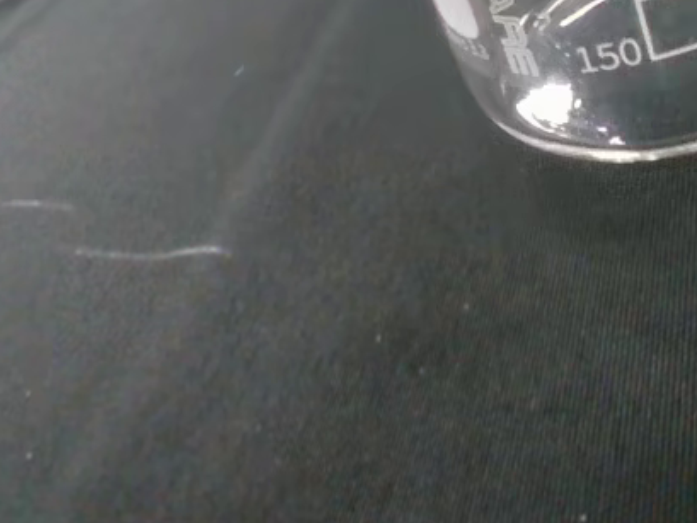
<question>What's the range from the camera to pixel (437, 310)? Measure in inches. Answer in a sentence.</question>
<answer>From the look of it, pixel (437, 310) is 6.0 inches from the camera.</answer>
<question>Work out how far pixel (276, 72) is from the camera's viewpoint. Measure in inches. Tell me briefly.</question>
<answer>Pixel (276, 72) appears at a camera distance of 10.2 inches.</answer>
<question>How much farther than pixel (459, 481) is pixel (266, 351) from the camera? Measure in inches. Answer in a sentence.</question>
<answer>Taking pixel (459, 481) as the reference, pixel (266, 351) is farther away by 1.7 inches.</answer>
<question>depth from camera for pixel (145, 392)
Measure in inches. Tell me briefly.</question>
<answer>Pixel (145, 392) has a depth from the camera of 7.2 inches.</answer>
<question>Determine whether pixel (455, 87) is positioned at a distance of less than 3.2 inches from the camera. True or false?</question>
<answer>false</answer>
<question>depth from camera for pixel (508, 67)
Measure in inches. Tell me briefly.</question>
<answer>Along the camera's viewing axis, pixel (508, 67) is 6.3 inches out.</answer>
